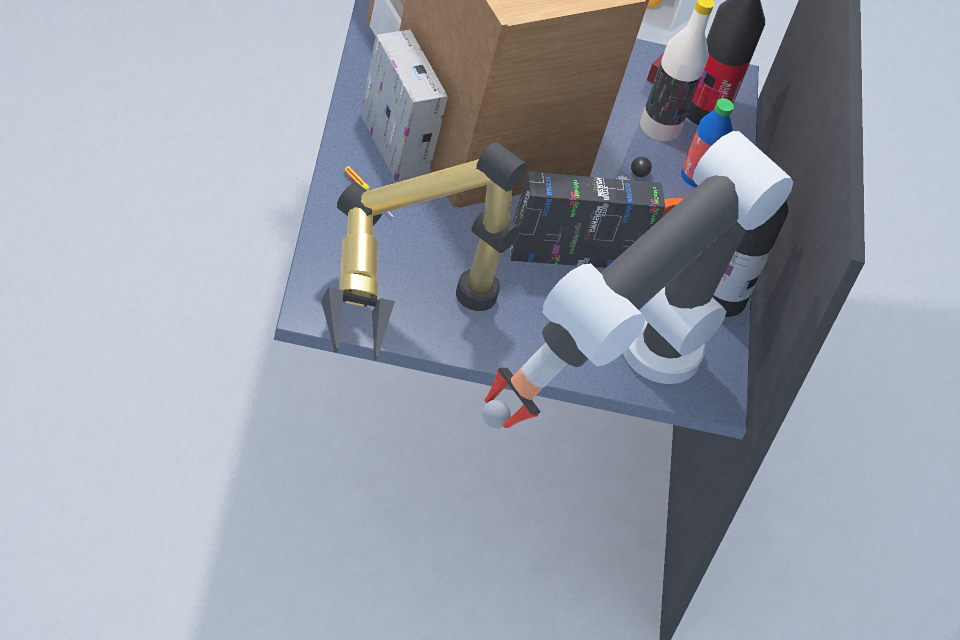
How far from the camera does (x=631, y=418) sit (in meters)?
3.984

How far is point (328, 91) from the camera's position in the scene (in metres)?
4.414

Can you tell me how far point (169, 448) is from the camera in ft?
12.222

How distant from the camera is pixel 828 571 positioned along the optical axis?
3.836m

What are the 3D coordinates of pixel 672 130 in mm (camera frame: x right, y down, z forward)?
(345, -340, 3559)

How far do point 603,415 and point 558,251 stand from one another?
0.742 m

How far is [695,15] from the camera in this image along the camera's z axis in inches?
133.32

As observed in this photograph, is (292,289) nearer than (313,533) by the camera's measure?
Yes

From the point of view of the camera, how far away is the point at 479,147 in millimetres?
3268

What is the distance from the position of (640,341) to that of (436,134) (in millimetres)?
495

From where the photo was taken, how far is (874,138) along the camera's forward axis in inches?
183.56

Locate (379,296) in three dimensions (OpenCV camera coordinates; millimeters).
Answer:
(-163, -38, 3216)

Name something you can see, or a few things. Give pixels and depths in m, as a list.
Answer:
- box [403, 104]: 3.284 m
- ball [641, 166]: 3.479 m

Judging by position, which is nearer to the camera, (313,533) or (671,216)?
(671,216)

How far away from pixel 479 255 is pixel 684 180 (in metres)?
0.533

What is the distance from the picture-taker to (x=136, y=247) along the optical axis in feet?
13.194

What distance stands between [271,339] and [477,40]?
1012 mm
